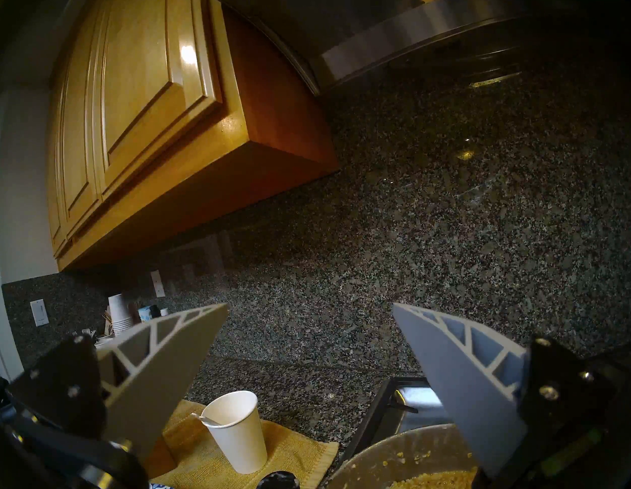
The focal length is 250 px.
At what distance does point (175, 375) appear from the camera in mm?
72

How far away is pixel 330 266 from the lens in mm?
563

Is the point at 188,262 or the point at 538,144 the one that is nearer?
the point at 538,144

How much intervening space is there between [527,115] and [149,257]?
4.096 ft

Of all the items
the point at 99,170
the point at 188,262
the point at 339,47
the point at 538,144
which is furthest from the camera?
the point at 188,262

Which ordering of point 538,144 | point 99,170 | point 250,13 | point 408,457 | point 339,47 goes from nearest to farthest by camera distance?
point 408,457 < point 250,13 < point 538,144 < point 339,47 < point 99,170

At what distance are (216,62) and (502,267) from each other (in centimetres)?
54.9

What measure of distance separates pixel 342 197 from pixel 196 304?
25.73 inches

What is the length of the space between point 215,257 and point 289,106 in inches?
20.83

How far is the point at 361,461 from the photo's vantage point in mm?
186

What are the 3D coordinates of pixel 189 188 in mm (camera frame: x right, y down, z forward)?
(-206, -92, 385)

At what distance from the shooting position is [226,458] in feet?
1.165

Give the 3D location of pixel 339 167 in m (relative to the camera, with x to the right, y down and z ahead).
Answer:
(0.052, -0.163, 0.516)

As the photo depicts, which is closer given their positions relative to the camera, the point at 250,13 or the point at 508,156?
the point at 250,13

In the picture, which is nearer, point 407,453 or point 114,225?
point 407,453

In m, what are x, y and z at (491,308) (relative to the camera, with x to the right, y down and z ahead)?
(0.322, 0.117, 0.417)

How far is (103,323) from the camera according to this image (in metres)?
1.045

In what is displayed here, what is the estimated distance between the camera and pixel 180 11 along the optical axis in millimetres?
279

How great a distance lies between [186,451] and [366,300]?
464mm

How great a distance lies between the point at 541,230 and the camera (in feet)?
1.186

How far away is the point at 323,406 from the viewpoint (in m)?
0.463

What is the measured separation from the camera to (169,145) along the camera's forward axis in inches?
13.51

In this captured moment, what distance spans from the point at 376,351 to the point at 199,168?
501mm
